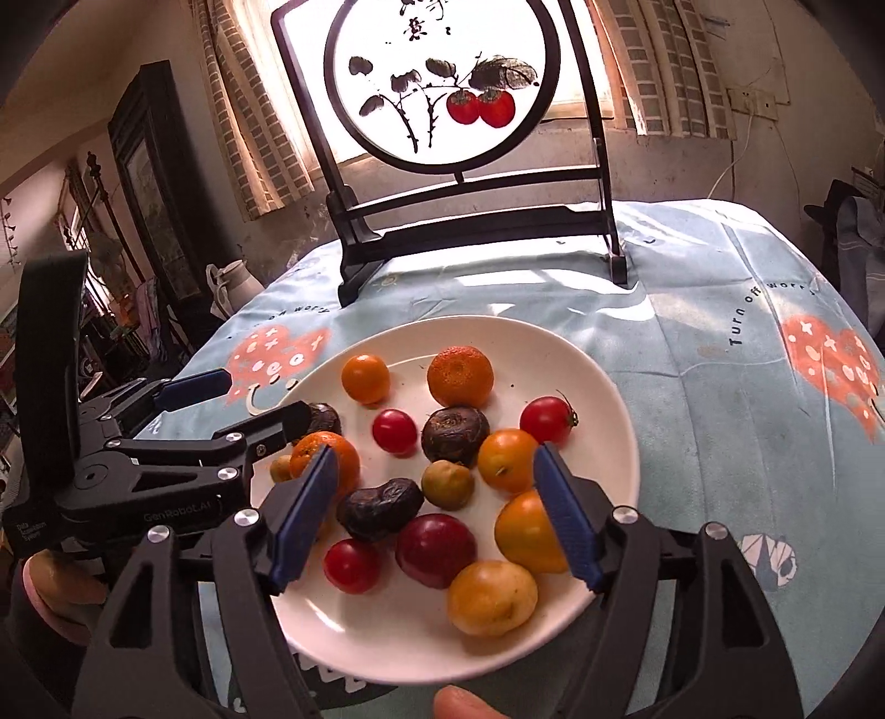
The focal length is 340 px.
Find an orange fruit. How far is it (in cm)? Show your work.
Location: (459, 373)
Opposite edges: (427, 377), (493, 377)
Apparent span = 493 - 427 = 66 px
Real span ≈ 4.4 cm
Depth = focal length · real span / apparent span = 340 · 4.4 / 66 = 22.7 cm
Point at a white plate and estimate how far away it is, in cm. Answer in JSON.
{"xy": [391, 635], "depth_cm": 12.9}
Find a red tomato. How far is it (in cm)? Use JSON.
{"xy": [352, 565], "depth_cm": 14.2}
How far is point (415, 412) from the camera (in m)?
0.25
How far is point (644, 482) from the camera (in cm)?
15.4
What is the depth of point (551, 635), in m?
0.10
